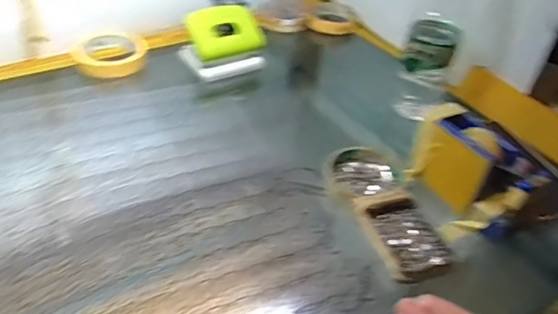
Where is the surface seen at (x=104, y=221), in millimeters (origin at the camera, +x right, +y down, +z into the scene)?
(-168, 62, 487)

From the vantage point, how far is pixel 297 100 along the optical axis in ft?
3.495

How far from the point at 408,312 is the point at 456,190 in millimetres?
223

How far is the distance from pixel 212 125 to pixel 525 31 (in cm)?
39.7

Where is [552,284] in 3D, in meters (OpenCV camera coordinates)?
(0.403, 0.189, 0.744)

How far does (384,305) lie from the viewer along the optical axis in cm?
44.8

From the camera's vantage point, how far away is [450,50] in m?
0.613

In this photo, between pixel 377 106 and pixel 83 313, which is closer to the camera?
pixel 83 313

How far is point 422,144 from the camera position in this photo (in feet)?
1.780

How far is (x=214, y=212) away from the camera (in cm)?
50.8

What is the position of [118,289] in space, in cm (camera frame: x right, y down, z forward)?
(-13.8, 11.4, 43.3)

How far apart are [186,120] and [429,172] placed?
0.291 metres

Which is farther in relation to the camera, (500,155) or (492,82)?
(492,82)

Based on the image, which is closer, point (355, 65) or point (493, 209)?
point (493, 209)

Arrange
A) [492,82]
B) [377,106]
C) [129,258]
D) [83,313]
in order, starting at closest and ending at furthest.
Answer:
[83,313] → [129,258] → [492,82] → [377,106]

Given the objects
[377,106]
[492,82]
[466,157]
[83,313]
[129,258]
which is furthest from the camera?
[377,106]

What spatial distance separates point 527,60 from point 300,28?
1.272ft

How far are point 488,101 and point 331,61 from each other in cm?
33.6

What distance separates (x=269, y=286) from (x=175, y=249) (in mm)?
96

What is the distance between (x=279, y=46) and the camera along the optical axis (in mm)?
1015

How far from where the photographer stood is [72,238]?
0.468 m

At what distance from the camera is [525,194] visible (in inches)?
18.10

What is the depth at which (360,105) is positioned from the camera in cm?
97.5
